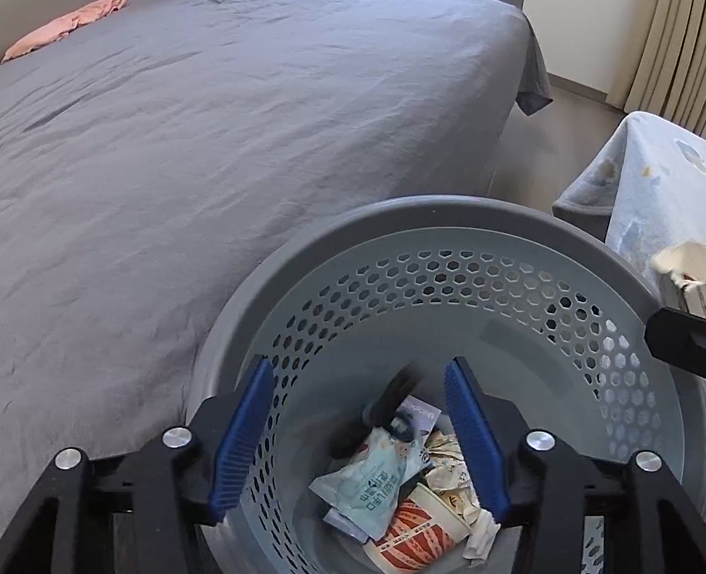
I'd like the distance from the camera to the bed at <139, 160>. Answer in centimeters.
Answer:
Roughly 25 cm
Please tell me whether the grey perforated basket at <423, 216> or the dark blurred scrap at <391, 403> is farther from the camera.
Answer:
The dark blurred scrap
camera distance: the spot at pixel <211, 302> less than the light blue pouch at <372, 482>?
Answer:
Yes
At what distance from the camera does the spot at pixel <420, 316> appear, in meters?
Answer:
Roughly 0.29 m
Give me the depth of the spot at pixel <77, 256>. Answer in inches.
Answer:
Roughly 7 in
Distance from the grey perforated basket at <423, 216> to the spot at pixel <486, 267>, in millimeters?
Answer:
Roughly 63 mm
